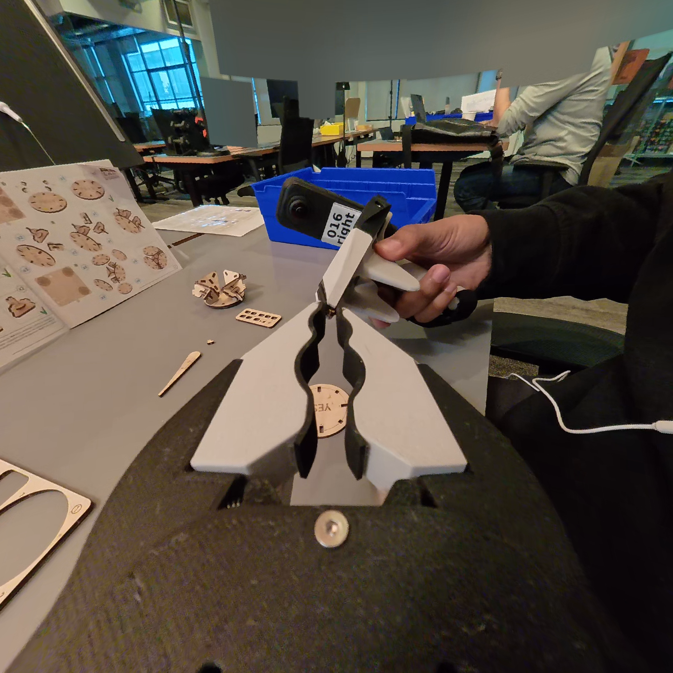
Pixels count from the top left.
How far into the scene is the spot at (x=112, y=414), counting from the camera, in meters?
0.239

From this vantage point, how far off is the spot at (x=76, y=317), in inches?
13.6

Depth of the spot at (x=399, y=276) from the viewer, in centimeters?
19.0

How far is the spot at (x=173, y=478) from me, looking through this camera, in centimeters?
6.2

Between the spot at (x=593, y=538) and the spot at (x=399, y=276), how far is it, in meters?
0.177

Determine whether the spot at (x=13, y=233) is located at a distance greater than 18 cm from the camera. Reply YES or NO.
YES

